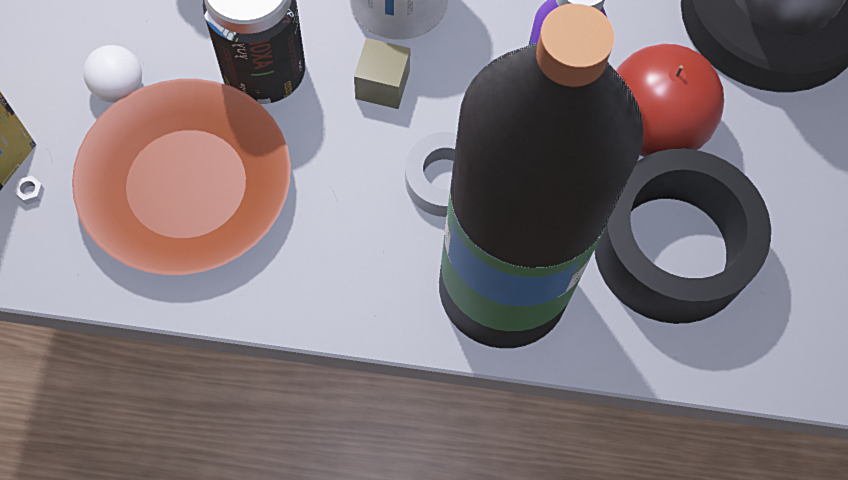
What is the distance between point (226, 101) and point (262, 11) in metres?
0.098

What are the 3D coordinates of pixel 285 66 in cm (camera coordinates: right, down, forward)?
(-9.4, -11.8, 73.5)

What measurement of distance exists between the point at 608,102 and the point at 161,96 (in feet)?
1.282

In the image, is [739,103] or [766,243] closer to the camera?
[766,243]

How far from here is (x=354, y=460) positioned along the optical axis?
129.3 centimetres

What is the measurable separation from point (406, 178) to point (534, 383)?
0.163 metres

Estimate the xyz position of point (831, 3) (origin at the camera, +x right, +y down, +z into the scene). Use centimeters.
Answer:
(27.8, -16.1, 73.6)

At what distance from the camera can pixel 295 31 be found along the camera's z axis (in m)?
0.717

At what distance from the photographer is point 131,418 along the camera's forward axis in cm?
130.4

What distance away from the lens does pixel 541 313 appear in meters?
0.650

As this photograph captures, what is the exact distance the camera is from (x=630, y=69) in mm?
721

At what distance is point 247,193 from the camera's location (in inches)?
29.21

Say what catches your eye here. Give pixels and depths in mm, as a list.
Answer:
- bottle (535, 179): 486 mm
- cube (382, 73): 749 mm

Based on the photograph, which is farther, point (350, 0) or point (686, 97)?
point (350, 0)

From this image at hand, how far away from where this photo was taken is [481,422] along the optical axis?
131.4 cm

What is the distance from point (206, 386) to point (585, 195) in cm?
91.7

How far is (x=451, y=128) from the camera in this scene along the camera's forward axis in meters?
0.771
